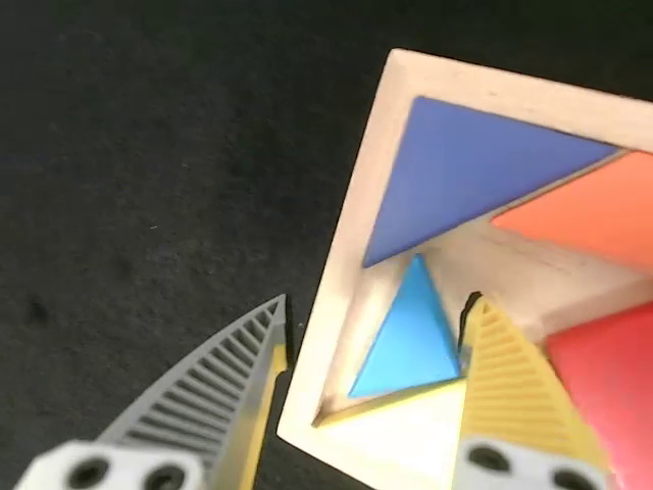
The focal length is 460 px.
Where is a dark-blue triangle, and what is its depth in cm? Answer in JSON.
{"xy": [459, 168], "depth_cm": 11.7}
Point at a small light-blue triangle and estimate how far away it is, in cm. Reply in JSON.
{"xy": [408, 338], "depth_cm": 12.7}
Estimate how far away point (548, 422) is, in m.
0.082
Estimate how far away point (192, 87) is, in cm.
14.7
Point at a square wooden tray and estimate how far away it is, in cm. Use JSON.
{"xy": [359, 214], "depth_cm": 13.0}
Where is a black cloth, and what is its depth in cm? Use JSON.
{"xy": [123, 153], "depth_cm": 16.0}
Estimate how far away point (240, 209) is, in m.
0.146
